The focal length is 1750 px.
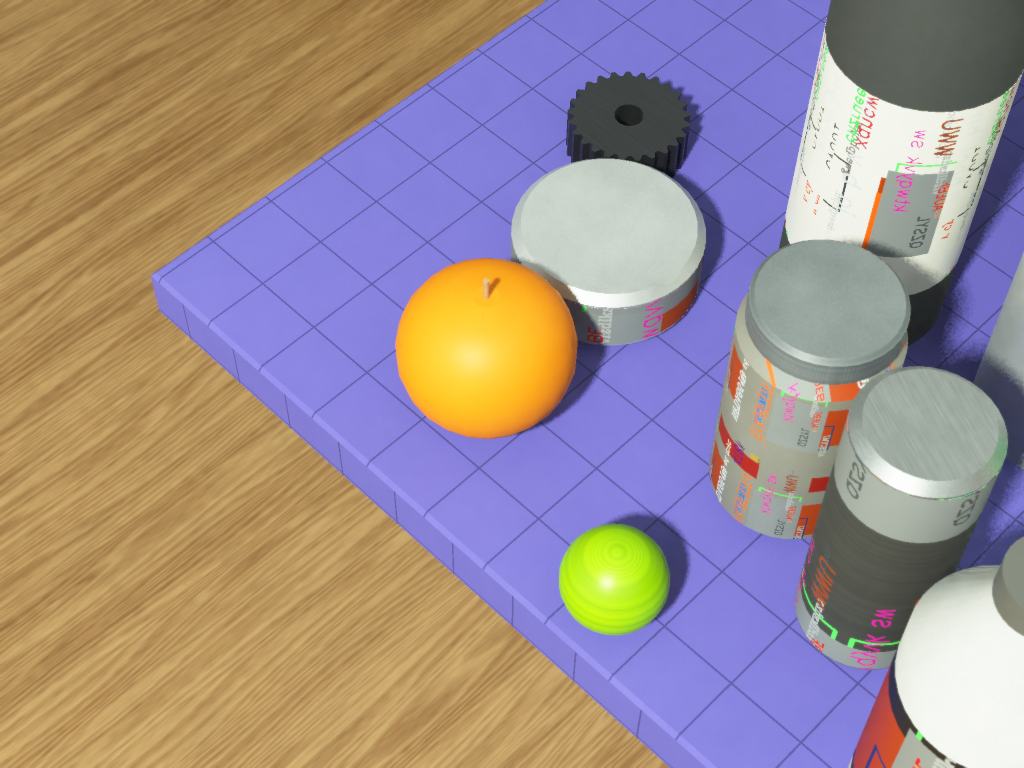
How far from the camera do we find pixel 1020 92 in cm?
85.7

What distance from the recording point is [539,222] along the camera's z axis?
760 millimetres

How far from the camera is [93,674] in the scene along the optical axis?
5.603ft

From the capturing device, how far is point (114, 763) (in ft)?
5.430

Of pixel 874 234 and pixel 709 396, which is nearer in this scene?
pixel 874 234

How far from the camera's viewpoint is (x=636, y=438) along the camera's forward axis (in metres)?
0.737

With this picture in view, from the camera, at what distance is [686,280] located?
0.747 metres

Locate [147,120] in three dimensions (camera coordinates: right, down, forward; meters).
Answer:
(-0.445, -0.322, 2.136)

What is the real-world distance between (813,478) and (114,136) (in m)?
1.608

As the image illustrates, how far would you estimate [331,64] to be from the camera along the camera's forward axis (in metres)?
2.194

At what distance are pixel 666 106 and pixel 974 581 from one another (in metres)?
0.344

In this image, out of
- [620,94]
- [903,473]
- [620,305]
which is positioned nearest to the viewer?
[903,473]

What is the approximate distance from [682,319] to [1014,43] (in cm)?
20.5

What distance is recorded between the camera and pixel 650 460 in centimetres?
73.1

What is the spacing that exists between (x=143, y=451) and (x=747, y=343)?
1315mm

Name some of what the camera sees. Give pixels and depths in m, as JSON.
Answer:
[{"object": "can", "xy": [896, 509], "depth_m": 0.579}]

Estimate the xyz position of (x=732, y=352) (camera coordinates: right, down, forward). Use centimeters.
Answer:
(8.2, -1.2, 65.1)

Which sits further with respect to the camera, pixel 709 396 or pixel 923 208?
pixel 709 396
